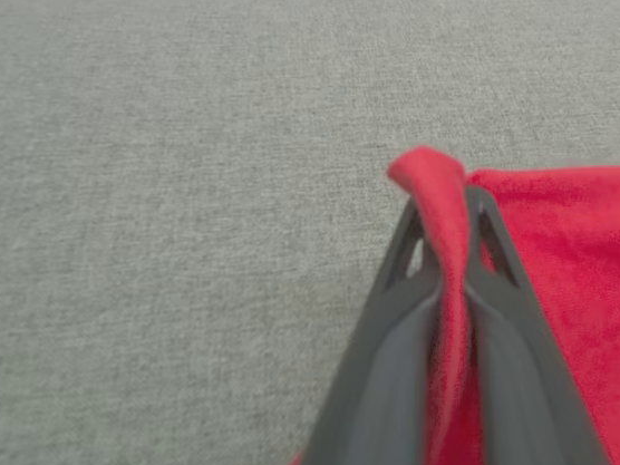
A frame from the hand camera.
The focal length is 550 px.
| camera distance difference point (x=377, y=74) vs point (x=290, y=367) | 7.0 centimeters |
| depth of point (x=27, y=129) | 20.8 centimeters |
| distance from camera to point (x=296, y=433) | 13.6 centimeters |
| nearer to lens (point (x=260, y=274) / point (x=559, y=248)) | point (x=559, y=248) |
